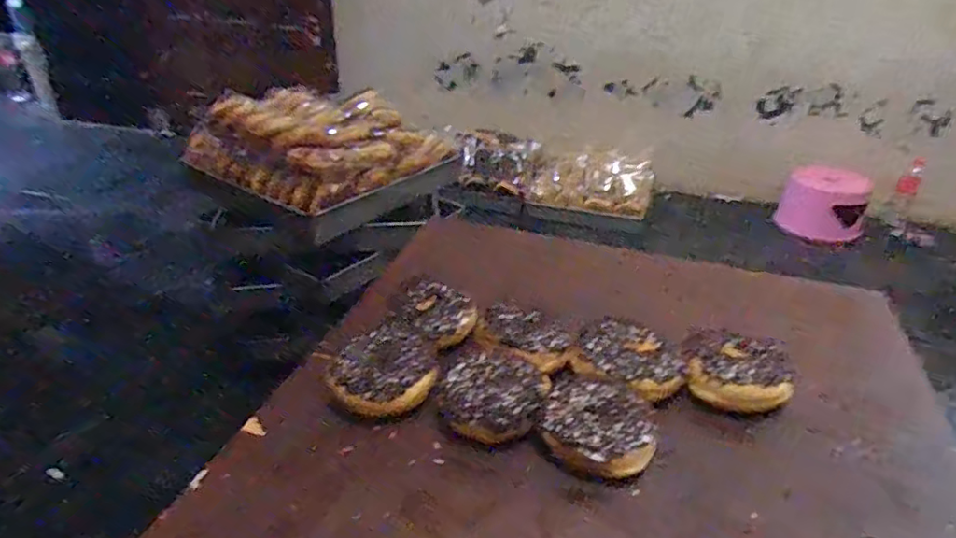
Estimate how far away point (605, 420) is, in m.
0.456
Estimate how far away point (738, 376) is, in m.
0.512
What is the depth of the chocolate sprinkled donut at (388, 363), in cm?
51.8
